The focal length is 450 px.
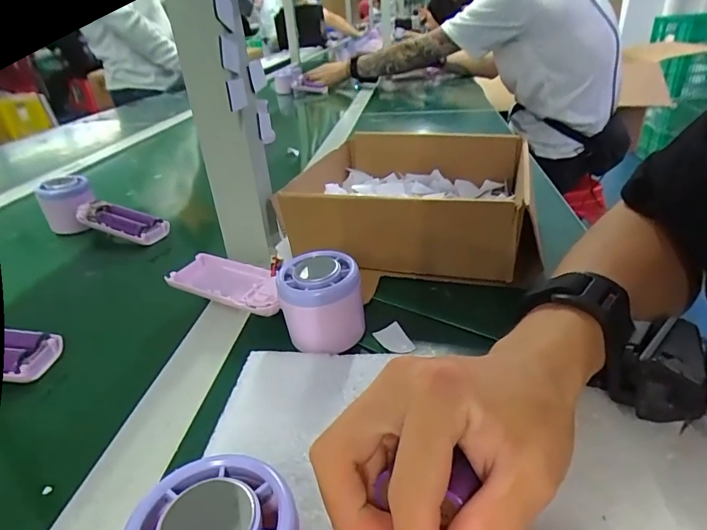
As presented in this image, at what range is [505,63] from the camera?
115.4 cm

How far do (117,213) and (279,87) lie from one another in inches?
42.03

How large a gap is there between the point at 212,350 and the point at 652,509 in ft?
0.89

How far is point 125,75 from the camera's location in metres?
1.47

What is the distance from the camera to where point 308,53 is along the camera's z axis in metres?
2.21

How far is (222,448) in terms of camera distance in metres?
0.24

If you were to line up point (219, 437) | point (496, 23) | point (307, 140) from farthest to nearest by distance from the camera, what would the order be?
point (307, 140), point (496, 23), point (219, 437)

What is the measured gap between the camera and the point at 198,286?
34.8cm

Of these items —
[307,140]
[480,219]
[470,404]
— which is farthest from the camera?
[307,140]

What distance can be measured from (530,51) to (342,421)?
48.25 inches

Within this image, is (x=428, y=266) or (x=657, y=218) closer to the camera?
(x=657, y=218)

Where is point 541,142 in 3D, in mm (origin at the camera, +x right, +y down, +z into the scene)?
(491, -318, 1172)

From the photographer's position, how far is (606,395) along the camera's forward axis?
25.0 cm

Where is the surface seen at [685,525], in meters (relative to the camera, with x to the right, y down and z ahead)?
(0.141, 0.110, 0.186)

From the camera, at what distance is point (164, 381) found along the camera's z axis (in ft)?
0.97

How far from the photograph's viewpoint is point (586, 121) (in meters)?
1.16

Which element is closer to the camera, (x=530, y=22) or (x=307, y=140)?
(x=530, y=22)

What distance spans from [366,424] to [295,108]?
1.31 m

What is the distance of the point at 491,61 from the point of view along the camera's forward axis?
4.291 ft

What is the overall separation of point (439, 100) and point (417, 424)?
1137 millimetres

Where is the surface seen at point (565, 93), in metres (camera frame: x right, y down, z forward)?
(0.534, -0.432, 1.130)

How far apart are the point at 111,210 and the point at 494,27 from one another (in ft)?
3.16

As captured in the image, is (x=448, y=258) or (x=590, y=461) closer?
(x=590, y=461)
